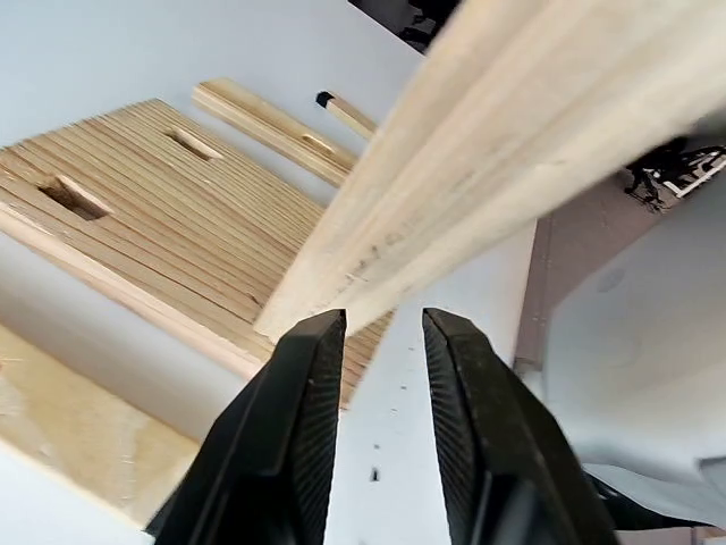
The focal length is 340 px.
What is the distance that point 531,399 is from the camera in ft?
0.20

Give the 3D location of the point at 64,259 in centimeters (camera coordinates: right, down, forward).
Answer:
(-16.0, -1.9, 17.7)

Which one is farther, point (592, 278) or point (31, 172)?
point (592, 278)

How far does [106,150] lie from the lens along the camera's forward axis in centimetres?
20.9

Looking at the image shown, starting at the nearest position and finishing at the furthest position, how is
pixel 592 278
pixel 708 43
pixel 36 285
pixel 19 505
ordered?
pixel 708 43 < pixel 19 505 < pixel 36 285 < pixel 592 278

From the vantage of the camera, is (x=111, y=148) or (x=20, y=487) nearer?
(x=20, y=487)

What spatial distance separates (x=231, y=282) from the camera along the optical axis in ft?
0.65

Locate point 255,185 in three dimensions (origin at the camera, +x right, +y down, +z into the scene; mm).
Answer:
(-87, -81, 253)

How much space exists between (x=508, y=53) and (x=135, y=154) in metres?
0.23

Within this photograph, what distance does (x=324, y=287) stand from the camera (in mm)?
138

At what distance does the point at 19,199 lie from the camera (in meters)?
0.17

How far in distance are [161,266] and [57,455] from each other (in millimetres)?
95

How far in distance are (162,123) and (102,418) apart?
0.671ft

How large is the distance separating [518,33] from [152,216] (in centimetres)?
20.3

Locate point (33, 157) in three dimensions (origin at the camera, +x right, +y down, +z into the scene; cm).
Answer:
(-18.6, -7.5, 18.5)

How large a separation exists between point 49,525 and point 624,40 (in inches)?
9.08

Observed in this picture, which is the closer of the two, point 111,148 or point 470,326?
point 470,326

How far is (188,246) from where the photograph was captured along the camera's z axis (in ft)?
0.65

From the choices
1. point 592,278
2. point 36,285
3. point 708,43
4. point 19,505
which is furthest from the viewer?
point 592,278

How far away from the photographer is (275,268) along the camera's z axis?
21.9 cm

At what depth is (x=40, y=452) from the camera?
0.13 metres

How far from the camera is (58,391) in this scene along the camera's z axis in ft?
0.47

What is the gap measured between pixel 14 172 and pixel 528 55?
24.4cm
